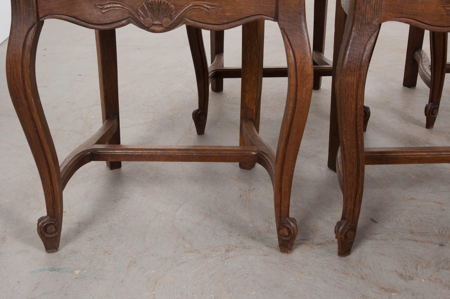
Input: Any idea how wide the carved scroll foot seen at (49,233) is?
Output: That'd be about 0.034 meters.
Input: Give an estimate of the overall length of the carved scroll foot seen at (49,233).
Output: Probably 0.058 meters.
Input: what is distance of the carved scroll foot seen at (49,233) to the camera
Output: Roughly 1.017 meters.
